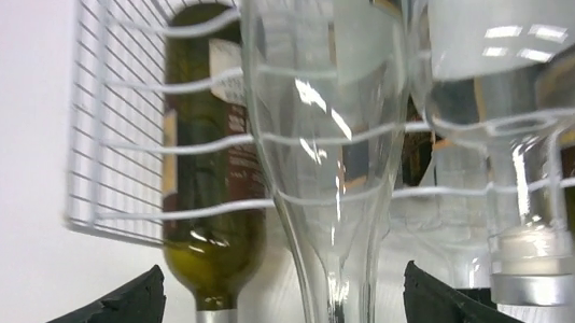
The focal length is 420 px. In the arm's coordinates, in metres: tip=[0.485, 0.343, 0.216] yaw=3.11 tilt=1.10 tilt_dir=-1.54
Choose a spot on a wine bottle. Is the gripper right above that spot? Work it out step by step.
Wine bottle: pixel (324, 179)
Going straight down, the gripper lands at: (301, 289)
Gap right in the image ≈ 0.014 m
Gap up in the image ≈ 0.046 m
Image right, in the arm's axes = (cos(yaw), sin(yaw)) = (cos(3.11), sin(3.11)) = (-1.000, 0.032)
Image up, in the arm's axes = (-sin(yaw), cos(yaw)) = (-0.032, -1.000)
Move = gap right × image right + gap up × image up = 0.014 × (-1.000, 0.032) + 0.046 × (-0.032, -1.000) = (-0.015, -0.046) m
Target = tip + move = (0.485, 0.343) + (-0.015, -0.046) = (0.470, 0.297) m
Distance to move = √((-0.015)² + (-0.046)²) = 0.048 m
Lined up (within 0.02 m)? 0.048 ≥ 0.02, so no
